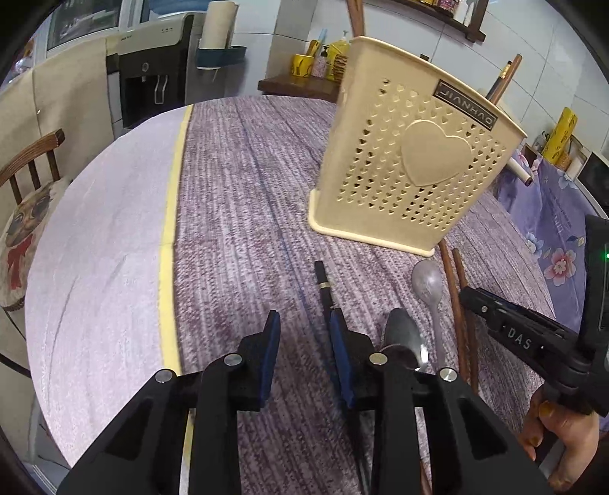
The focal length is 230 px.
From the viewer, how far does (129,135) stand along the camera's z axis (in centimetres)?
24.5

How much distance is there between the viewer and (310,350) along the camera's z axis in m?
0.133

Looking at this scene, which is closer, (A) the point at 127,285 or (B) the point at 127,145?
(A) the point at 127,285

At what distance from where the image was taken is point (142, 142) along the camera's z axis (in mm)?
235

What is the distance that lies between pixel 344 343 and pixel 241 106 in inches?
17.49

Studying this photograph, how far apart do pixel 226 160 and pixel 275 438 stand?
25.8 cm

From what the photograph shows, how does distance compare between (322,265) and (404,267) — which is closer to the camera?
(322,265)

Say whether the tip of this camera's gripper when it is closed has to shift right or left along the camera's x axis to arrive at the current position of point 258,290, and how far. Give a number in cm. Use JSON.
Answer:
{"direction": "left", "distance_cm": 3.1}

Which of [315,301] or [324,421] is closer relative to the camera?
[324,421]

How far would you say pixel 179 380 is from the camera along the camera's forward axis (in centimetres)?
6.4

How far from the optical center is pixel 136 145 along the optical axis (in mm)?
230

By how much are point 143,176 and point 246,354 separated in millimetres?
225

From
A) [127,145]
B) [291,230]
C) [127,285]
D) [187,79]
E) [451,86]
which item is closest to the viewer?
[451,86]

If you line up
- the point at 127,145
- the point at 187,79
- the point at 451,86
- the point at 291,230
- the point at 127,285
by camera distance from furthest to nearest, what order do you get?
1. the point at 187,79
2. the point at 127,145
3. the point at 291,230
4. the point at 127,285
5. the point at 451,86

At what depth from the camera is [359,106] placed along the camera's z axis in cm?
11.2

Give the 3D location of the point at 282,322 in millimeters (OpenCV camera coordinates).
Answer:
(-14, 42, 141)

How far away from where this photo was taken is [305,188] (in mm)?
231

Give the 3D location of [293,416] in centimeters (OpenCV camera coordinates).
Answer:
(-0.6, 8.8, 10.6)

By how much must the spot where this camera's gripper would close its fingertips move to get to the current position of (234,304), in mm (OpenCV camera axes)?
(-44, -4, 10)

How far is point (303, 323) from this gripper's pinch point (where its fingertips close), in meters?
0.015

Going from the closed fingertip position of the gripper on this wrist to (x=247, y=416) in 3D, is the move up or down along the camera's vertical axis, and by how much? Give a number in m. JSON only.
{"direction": "down", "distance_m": 0.052}

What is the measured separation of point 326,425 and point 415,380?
71mm

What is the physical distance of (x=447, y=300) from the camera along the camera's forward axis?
18.1cm

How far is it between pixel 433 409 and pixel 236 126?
0.373 metres

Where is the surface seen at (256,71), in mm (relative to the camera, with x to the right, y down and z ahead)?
(-175, -656, 629)

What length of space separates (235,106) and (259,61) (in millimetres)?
460

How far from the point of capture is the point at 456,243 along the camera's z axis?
9.42 inches
